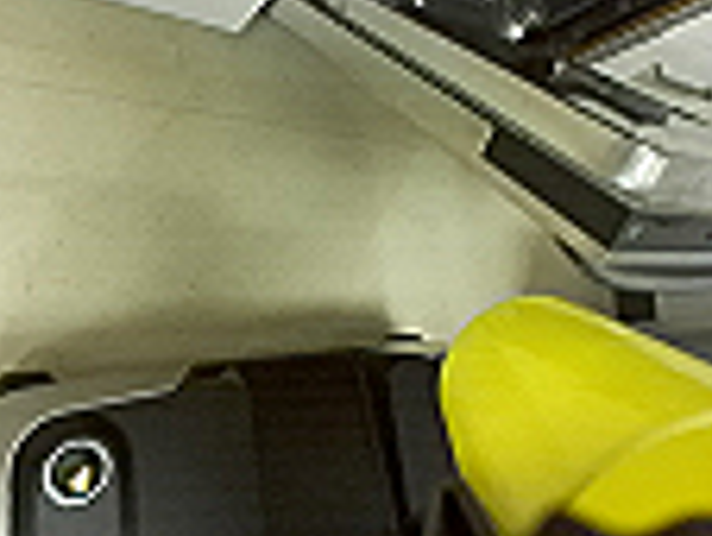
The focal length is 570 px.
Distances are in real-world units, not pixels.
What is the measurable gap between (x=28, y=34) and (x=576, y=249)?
2.592 ft

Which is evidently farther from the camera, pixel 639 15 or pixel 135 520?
pixel 639 15

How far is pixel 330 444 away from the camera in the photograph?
2.298ft

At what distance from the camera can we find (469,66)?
1.714 feet

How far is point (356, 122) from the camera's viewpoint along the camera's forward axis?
1.105 metres

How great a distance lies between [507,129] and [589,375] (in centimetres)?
34.2

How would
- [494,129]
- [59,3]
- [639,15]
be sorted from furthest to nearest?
[639,15]
[59,3]
[494,129]

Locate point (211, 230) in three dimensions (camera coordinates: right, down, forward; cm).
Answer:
(-22.8, -6.0, 91.0)

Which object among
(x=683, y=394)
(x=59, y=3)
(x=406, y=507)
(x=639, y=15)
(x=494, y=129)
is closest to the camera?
(x=683, y=394)

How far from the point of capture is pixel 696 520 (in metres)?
0.098

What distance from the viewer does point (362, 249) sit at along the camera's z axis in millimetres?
1071

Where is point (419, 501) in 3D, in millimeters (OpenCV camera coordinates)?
(78, 286, 704)

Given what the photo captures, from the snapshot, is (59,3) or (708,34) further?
(708,34)

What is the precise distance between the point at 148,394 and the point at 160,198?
385 mm

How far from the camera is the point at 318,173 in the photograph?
1.038 m

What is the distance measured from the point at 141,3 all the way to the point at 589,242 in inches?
28.04

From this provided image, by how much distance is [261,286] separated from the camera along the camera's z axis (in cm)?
94.6

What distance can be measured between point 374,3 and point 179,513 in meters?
0.582

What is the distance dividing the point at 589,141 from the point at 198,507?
483 mm

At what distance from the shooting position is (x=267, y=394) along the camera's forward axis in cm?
68.0

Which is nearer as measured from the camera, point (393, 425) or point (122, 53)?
point (393, 425)

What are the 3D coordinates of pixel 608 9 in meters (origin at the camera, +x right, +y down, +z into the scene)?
(0.463, -0.475, 1.028)

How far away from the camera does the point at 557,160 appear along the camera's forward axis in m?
0.428
